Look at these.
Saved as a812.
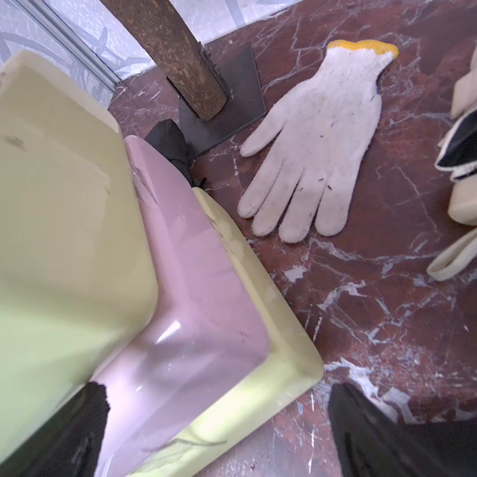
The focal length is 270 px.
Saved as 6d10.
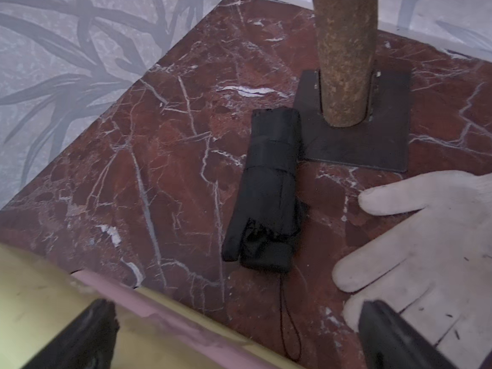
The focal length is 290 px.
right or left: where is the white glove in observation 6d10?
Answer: right
